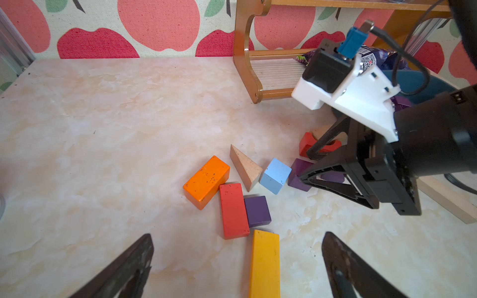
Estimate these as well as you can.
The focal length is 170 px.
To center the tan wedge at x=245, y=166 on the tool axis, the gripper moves 14 millimetres right and 39 millimetres down.
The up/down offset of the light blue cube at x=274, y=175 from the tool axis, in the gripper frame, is 46 millimetres down.
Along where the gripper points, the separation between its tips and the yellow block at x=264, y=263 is 41 millimetres.
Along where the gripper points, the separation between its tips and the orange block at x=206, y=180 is 106 millimetres.
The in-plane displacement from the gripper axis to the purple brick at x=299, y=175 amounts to 86 millimetres right and 47 millimetres down.
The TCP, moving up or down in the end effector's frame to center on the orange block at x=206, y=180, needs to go 44 millimetres down.
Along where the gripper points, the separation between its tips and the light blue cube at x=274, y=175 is 119 millimetres.
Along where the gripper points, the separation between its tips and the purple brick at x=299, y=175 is 119 millimetres.
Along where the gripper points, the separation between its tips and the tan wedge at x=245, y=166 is 129 millimetres.
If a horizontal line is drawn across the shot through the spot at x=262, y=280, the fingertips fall above it.
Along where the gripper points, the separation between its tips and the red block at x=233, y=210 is 87 millimetres.
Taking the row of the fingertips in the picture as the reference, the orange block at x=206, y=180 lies above it.
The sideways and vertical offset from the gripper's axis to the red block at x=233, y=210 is 2 millimetres left and 71 millimetres down.
